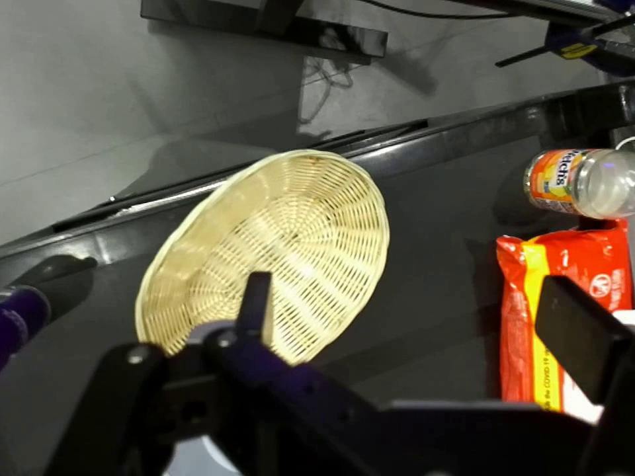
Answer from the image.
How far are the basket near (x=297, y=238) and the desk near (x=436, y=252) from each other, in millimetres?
144 millimetres
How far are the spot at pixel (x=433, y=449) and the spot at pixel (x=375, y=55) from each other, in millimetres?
1296 millimetres
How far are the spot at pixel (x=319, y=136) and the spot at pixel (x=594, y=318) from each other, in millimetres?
1204 millimetres
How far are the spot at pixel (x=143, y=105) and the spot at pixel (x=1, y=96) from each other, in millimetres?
320 millimetres
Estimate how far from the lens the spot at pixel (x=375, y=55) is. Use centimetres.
125.9 centimetres
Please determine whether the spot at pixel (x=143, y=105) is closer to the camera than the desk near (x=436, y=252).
no
